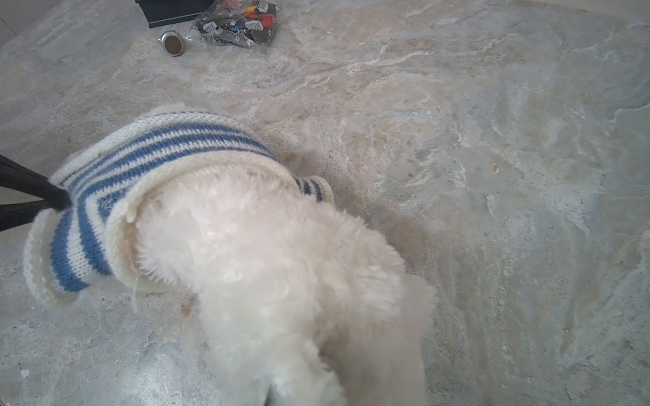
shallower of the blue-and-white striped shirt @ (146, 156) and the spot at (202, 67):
The blue-and-white striped shirt @ (146, 156).
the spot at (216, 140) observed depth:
0.15m.
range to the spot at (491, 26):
0.41m.
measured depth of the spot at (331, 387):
0.07m.
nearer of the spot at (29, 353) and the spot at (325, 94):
The spot at (29, 353).
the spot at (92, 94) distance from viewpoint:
0.35m.
